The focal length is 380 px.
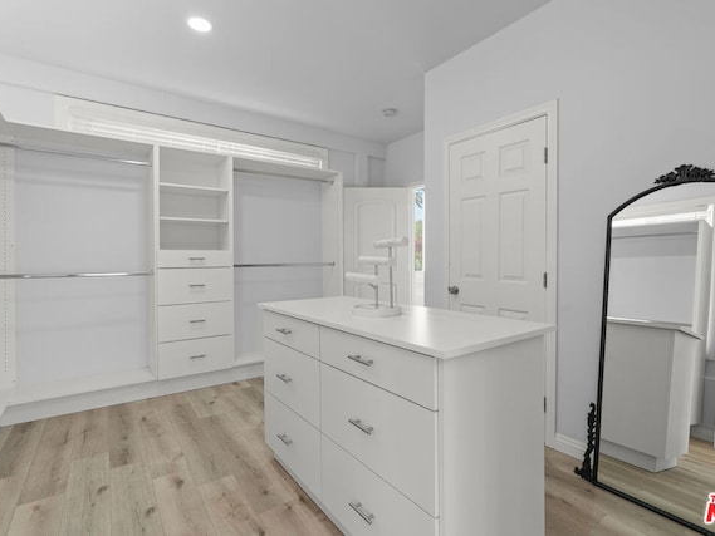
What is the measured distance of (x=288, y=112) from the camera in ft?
13.0

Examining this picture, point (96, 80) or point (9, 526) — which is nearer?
point (9, 526)

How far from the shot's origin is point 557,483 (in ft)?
6.27

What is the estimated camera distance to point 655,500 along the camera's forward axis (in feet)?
5.47

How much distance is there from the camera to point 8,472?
6.80ft

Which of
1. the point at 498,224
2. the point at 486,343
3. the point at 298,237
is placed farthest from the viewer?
the point at 298,237

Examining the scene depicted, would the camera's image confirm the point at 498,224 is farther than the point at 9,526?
Yes

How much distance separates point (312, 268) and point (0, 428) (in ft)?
9.36

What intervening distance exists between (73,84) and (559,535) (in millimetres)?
4314

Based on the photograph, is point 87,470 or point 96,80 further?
point 96,80

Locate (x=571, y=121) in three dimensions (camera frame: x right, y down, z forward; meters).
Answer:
(1.22, -0.84, 2.17)

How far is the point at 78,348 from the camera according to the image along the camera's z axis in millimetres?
3196

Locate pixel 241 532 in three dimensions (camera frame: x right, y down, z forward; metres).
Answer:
(-0.48, 1.10, 1.59)

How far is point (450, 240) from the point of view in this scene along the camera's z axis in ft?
9.56

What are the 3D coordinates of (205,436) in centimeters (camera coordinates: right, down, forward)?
(-98, 108, 248)

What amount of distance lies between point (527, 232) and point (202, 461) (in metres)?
2.36

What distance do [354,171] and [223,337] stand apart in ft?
8.47

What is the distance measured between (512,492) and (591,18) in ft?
7.81

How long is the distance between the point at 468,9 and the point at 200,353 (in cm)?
323

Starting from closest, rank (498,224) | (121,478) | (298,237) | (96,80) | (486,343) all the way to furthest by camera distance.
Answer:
(486,343), (121,478), (498,224), (96,80), (298,237)

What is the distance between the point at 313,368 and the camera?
1693mm

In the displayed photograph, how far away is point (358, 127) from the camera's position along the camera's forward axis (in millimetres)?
4434

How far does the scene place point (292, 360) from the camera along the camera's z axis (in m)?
1.87
